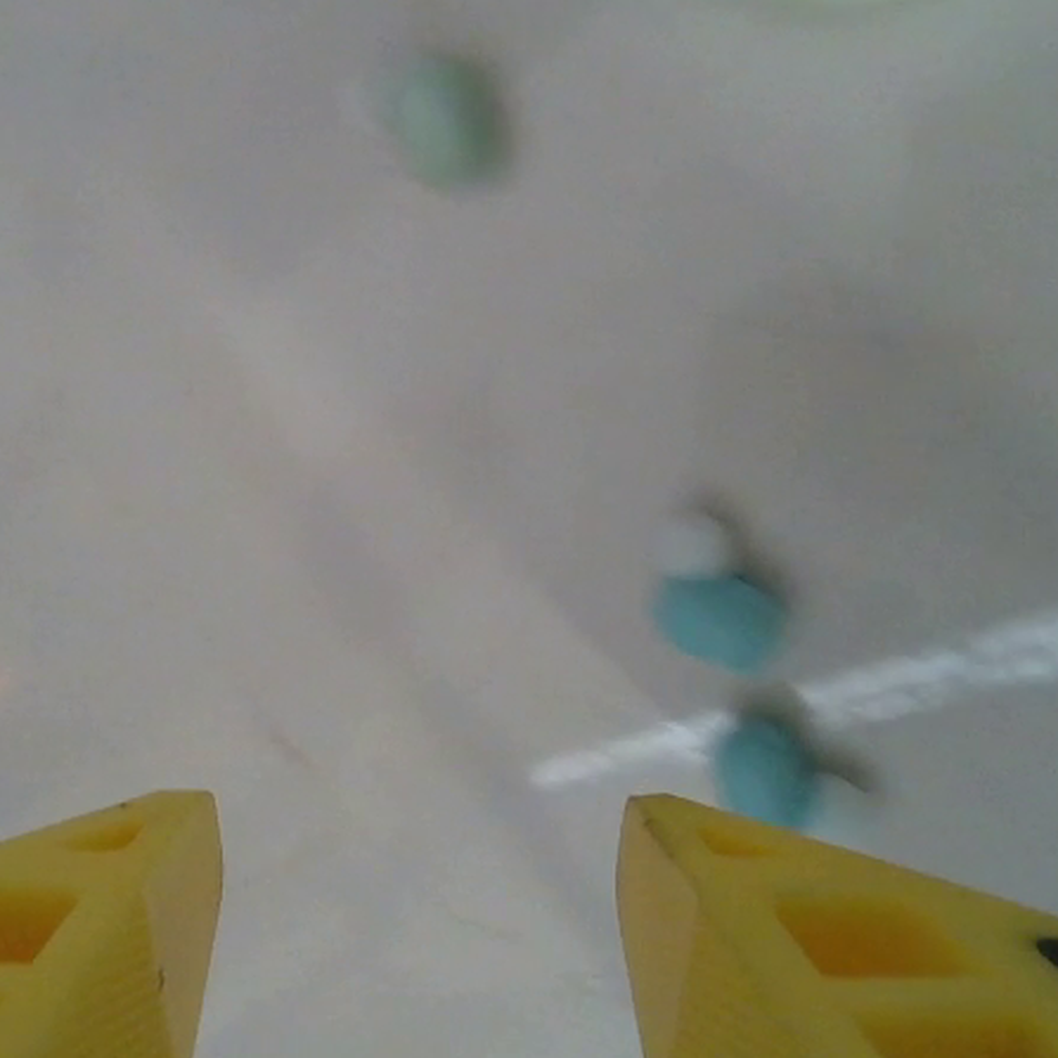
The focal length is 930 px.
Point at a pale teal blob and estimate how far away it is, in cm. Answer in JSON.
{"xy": [441, 102], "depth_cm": 16.1}
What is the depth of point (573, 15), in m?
0.147
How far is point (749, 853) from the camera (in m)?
0.077
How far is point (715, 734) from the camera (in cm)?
17.4
